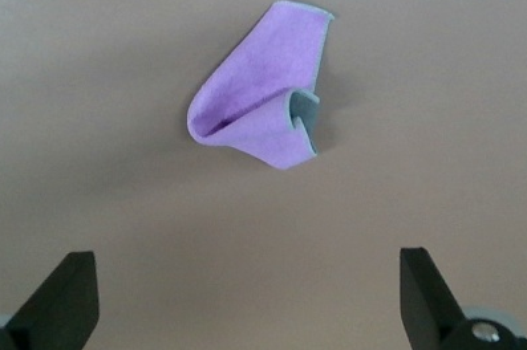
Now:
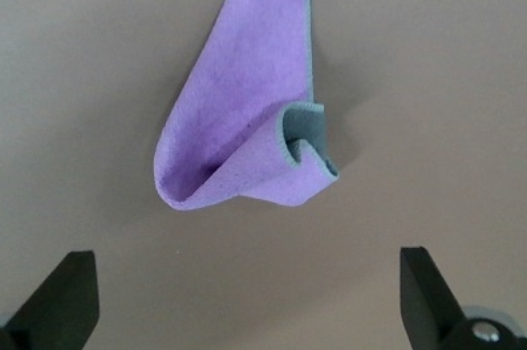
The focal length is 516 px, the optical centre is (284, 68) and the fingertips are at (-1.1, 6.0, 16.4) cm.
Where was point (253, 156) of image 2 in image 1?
[264, 115]
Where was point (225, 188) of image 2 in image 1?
[238, 134]
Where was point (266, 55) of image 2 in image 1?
[288, 52]
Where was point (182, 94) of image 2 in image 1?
[223, 63]
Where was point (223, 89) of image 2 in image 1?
[253, 68]
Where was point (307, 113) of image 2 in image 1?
[307, 100]
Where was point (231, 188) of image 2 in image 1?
[242, 135]
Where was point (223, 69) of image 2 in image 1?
[257, 54]
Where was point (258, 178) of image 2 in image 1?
[264, 131]
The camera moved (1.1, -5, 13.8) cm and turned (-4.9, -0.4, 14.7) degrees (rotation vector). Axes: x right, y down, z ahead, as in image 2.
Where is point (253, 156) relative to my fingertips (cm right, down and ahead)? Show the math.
Match in image 1: (264, 115)
Lens distortion: small
With the camera's turn undone = (264, 115) rotated by (4.9, 0.4, -14.7) degrees = (275, 74)
Disparity in y = 74 - 156 = -82 px
Pixels from centre = 74 - 68 = 6 px
Depth = (focal length · move down - pixels from centre · move ahead) / disparity = (516 · (-5) - 6 · 13.8) / (-82) = (-2580 - 82.8) / (-82) = -2662.8 / (-82) = 32.5 cm
Right of the camera = (x - centre x) · depth / focal length = (253 - 284) · 32.5 / 516 = -2.0 cm
Down from the camera = (y - centre y) · depth / focal length = (156 - 68) · 32.5 / 516 = 5.5 cm
Offset = (right, down, depth) - fingertips = (-2.0, 5.5, 32.5) - (-1.1, 6.0, 16.4) = (-0.9, -0.5, 16.1) cm
Would closing now pinch that exact spot? no
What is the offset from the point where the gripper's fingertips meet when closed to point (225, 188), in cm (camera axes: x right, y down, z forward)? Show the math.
Match in image 1: (238, 134)
Lens distortion: small
With the camera's turn undone = (238, 134) rotated by (4.9, 0.4, -14.7) degrees = (254, 99)
Disparity in y = 99 - 188 = -89 px
Pixels from centre = 99 - 68 = 31 px
Depth = (focal length · move down - pixels from centre · move ahead) / disparity = (516 · (-5) - 31 · 13.8) / (-89) = (-2580 - 427.8) / (-89) = -3007.8 / (-89) = 33.8 cm
Right of the camera = (x - centre x) · depth / focal length = (225 - 284) · 33.8 / 516 = -3.9 cm
Down from the camera = (y - centre y) · depth / focal length = (188 - 68) · 33.8 / 516 = 7.9 cm
Offset = (right, down, depth) - fingertips = (-3.9, 7.9, 33.8) - (-1.1, 6.0, 16.4) = (-2.8, 1.9, 17.4) cm
Would closing now pinch that exact spot? no
